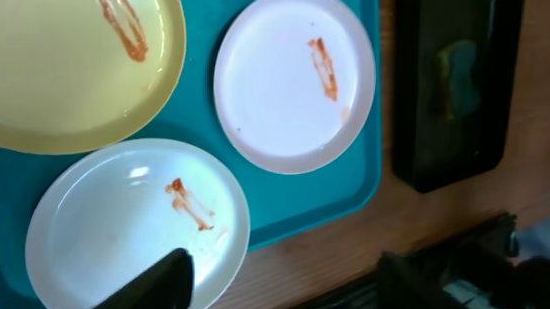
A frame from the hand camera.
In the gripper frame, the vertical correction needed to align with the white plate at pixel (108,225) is 12 cm down.
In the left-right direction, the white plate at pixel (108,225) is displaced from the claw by 16 cm left.
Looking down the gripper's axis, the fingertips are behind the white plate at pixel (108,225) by 16 cm.
